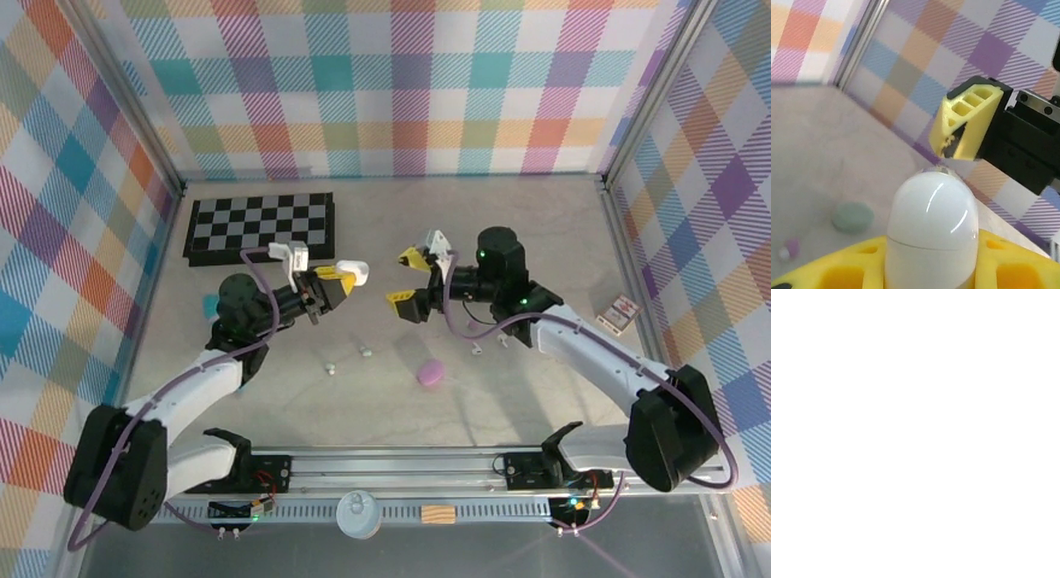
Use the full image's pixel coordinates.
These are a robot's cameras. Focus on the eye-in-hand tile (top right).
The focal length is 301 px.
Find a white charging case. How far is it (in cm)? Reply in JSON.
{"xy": [931, 232], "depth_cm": 5.9}
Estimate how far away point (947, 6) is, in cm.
76.9
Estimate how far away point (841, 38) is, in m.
0.815
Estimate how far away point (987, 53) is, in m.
0.752
